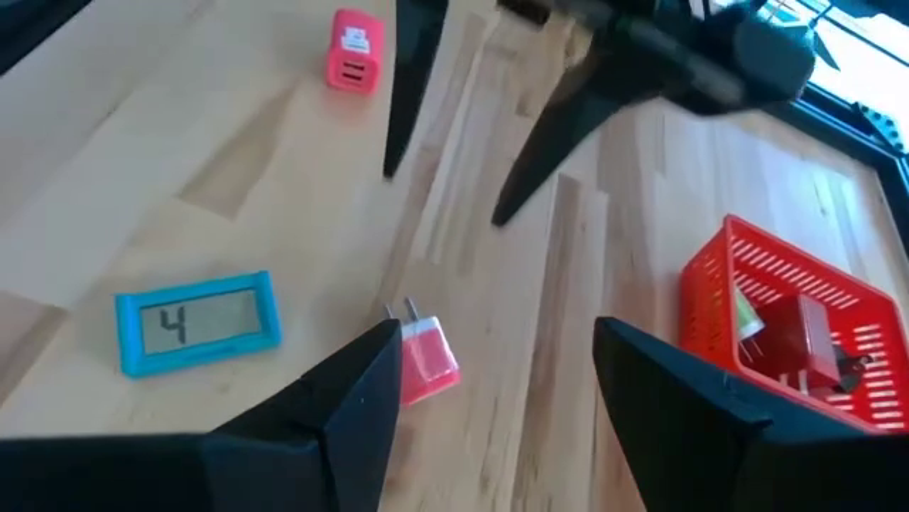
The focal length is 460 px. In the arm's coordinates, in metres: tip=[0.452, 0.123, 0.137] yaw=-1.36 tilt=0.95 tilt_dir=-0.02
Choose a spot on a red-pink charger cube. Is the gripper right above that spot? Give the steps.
Red-pink charger cube: at (431, 371)
Spot straight below the gripper: (395, 436)
Error right in the image ~ 0.009 m
Error up in the image ~ 0.025 m
Image right, in the arm's axes = (cos(yaw), sin(yaw)) = (cos(-1.36), sin(-1.36)) = (0.209, -0.978)
Image up, in the arm's axes = (-sin(yaw), cos(yaw)) = (0.978, 0.209)
Move = error right * image right + error up * image up = 0.009 * (0.209, -0.978) + 0.025 * (0.978, 0.209) = (0.026, -0.004) m
New position = tip + move = (0.452, 0.123) + (0.026, -0.004) = (0.478, 0.119) m
Length of the move = sqrt(0.026**2 + (-0.004)**2) = 0.026 m
Lined up (within 0.02 m)? 0.026 >= 0.02, so no
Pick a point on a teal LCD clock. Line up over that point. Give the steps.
Teal LCD clock: at (203, 322)
Spot straight below the gripper: (395, 436)
Error right in the image ~ -0.095 m
Error up in the image ~ 0.041 m
Image right, in the arm's axes = (cos(yaw), sin(yaw)) = (cos(-1.36), sin(-1.36)) = (0.209, -0.978)
Image up, in the arm's axes = (-sin(yaw), cos(yaw)) = (0.978, 0.209)
Move = error right * image right + error up * image up = -0.095 * (0.209, -0.978) + 0.041 * (0.978, 0.209) = (0.020, 0.101) m
New position = tip + move = (0.452, 0.123) + (0.020, 0.101) = (0.472, 0.224) m
Length of the move = sqrt(0.020**2 + 0.101**2) = 0.103 m
Lined up to begin with (within 0.02 m)? 0.103 >= 0.02, so no
